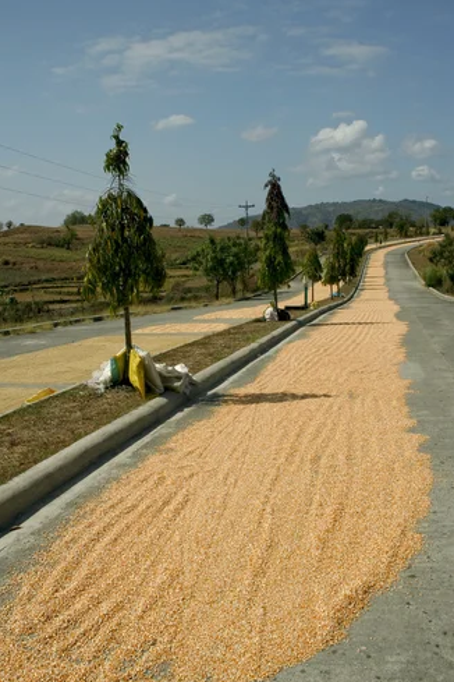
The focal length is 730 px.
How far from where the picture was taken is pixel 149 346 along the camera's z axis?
2114 cm

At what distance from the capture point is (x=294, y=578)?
4482 mm

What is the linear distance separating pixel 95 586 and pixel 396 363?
35.1ft

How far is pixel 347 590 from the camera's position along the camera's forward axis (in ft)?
14.1

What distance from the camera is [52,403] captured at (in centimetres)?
1052

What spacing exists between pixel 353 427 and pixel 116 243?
4.96m

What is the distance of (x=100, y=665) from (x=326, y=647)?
1160 mm

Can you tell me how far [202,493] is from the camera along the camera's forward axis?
20.5 ft

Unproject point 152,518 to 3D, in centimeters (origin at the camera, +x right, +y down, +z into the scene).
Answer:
(-59, 139, 568)

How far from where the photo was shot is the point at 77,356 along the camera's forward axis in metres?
18.9

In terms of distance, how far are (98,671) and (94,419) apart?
5773 millimetres

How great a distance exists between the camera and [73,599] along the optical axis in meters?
4.34

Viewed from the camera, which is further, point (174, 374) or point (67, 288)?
point (67, 288)

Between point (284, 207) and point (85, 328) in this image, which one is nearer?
point (85, 328)

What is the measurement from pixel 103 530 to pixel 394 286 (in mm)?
53944

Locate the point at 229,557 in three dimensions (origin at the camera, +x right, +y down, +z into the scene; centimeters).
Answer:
(1, 145, 484)

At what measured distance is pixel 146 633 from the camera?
3.88m

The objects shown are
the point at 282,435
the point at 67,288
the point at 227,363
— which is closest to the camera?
the point at 282,435

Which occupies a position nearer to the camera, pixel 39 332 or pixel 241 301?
pixel 39 332

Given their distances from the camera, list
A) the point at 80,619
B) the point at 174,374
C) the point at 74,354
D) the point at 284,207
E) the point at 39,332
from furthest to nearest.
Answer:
the point at 284,207
the point at 39,332
the point at 74,354
the point at 174,374
the point at 80,619

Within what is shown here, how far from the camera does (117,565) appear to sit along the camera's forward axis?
478 cm

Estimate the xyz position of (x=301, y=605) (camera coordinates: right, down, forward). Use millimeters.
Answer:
(426, 1512, 4128)

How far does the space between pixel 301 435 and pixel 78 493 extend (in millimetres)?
2822
